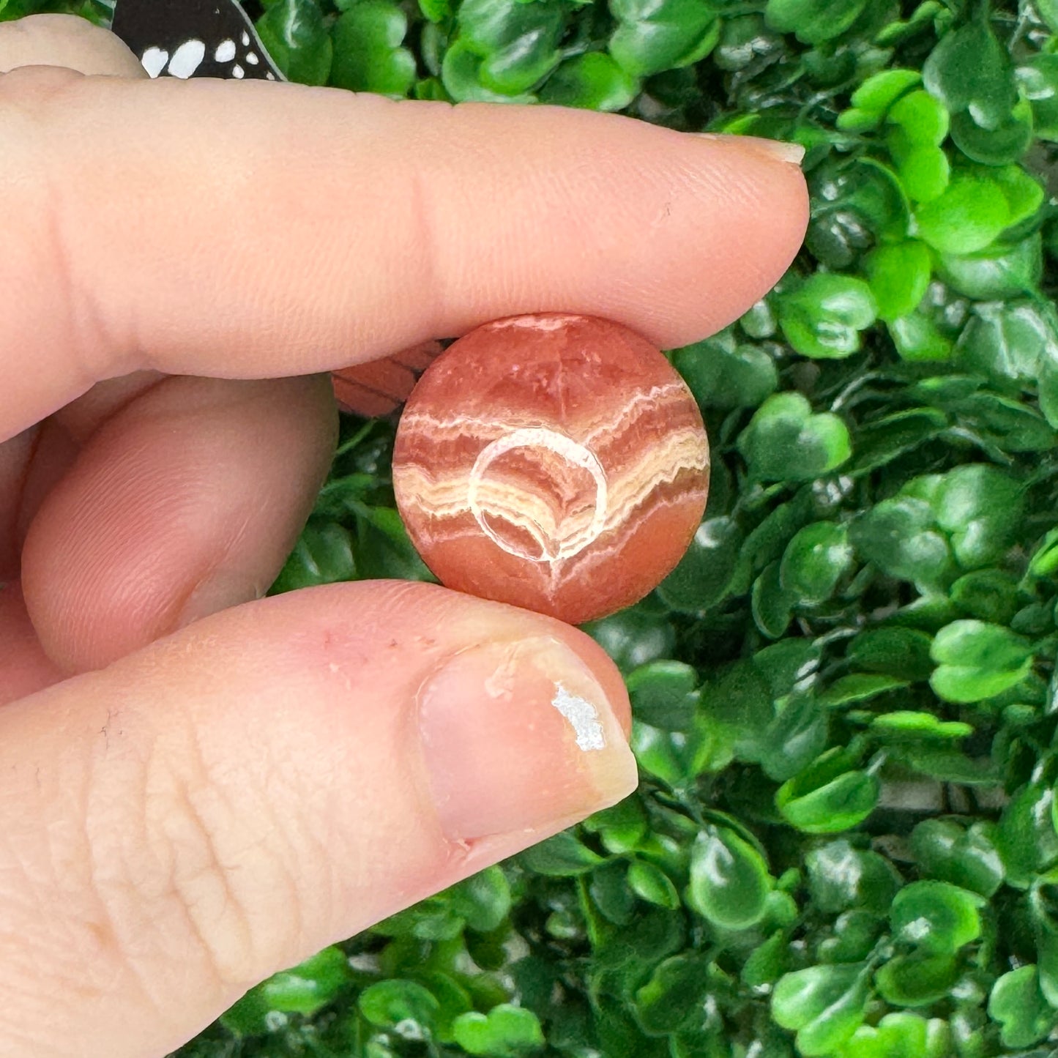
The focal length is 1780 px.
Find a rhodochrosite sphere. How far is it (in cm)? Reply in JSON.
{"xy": [551, 466], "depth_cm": 12.0}
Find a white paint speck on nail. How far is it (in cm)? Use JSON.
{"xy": [580, 718], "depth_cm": 11.9}
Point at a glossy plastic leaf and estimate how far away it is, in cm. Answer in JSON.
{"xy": [793, 440], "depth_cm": 14.5}
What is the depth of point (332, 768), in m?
0.120
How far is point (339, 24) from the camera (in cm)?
15.1
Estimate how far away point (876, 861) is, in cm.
15.3
